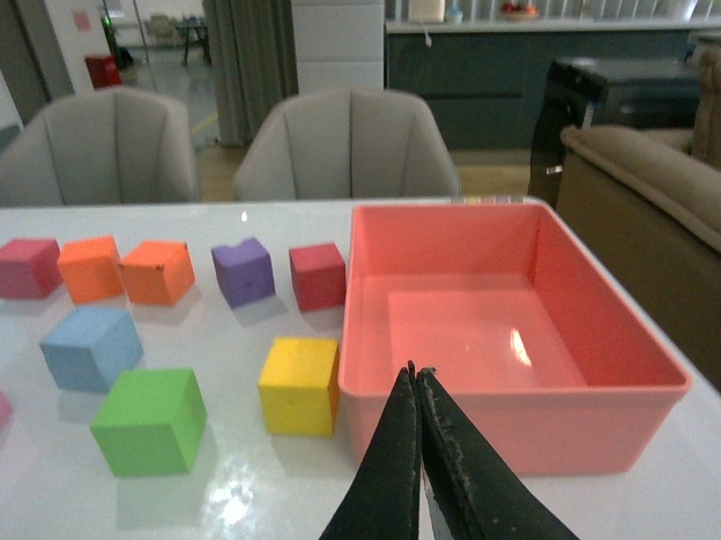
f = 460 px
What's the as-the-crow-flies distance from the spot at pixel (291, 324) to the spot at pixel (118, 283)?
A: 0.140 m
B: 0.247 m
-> B
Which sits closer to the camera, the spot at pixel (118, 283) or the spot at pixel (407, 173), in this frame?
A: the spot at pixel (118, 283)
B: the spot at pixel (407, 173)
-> A
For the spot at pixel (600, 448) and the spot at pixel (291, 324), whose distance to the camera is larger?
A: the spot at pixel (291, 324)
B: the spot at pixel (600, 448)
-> A
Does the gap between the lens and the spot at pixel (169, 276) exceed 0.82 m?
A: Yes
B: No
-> B
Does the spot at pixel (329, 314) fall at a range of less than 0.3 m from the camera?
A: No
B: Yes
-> A
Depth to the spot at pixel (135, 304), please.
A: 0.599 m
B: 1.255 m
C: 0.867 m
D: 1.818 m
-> A
